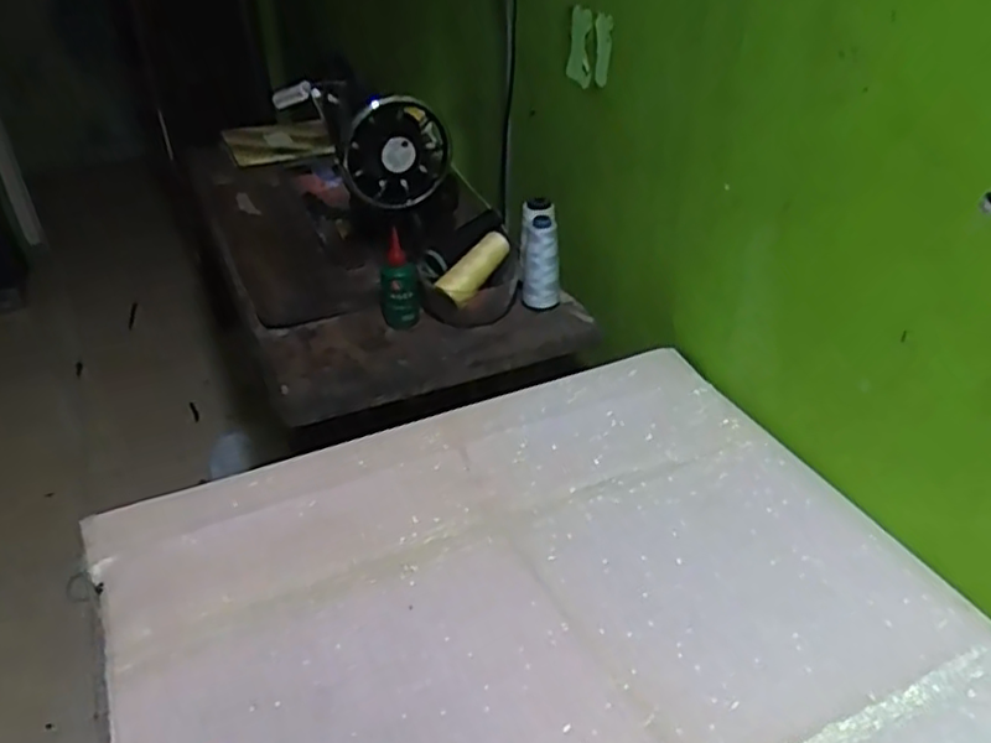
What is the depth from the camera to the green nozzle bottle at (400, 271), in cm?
93.8
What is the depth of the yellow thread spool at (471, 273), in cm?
95.6
